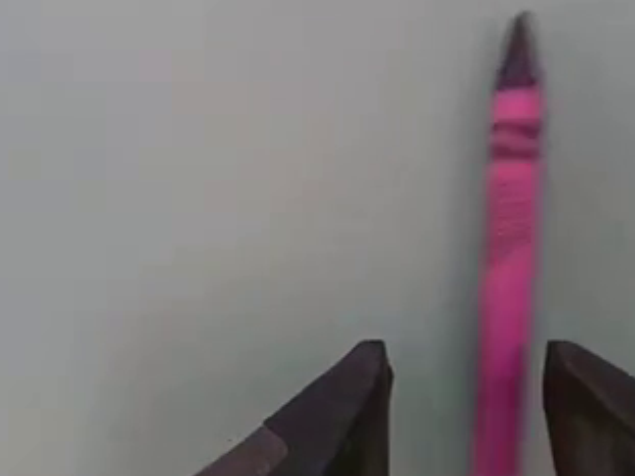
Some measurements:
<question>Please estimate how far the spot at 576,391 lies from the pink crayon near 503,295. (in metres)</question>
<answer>0.024 m</answer>
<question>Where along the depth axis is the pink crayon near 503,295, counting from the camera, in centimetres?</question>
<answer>10.5 cm</answer>
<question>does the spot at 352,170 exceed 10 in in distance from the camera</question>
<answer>No</answer>
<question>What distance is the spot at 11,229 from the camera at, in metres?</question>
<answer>0.123 m</answer>
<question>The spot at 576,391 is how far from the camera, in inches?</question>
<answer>3.4 in</answer>
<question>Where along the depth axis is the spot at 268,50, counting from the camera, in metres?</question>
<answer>0.118 m</answer>
